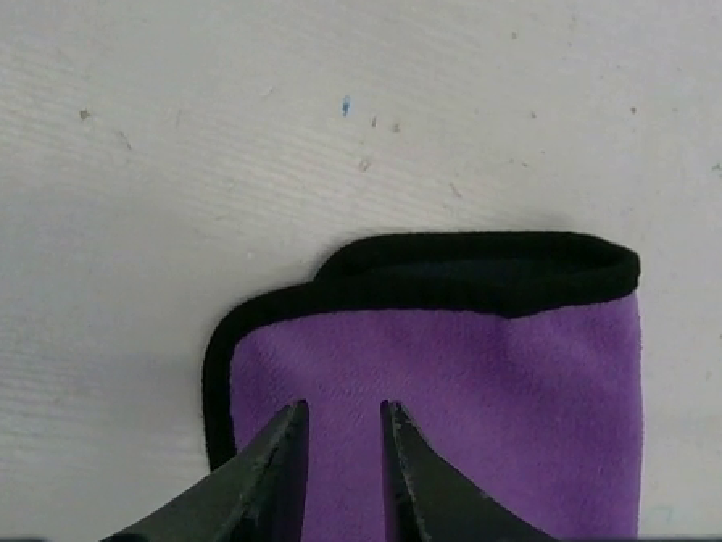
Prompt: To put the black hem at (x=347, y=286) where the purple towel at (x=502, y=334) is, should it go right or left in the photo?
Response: right

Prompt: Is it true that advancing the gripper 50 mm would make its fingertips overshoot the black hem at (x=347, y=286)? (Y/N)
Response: N

